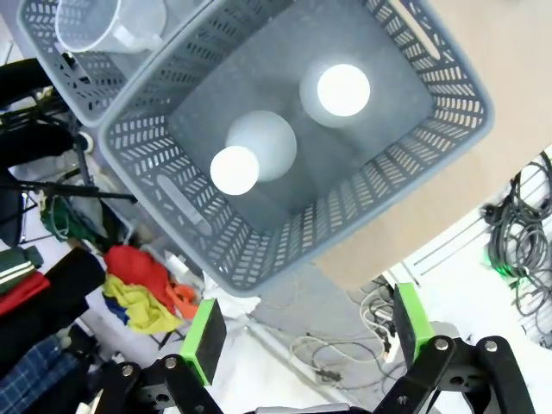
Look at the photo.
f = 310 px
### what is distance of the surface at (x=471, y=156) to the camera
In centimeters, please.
34 cm.

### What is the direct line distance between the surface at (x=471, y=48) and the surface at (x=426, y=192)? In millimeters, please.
196 mm.

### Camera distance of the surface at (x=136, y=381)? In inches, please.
3 in.

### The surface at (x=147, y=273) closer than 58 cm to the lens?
No.

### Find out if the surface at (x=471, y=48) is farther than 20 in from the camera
No.

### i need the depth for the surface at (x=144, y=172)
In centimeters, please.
30 cm.

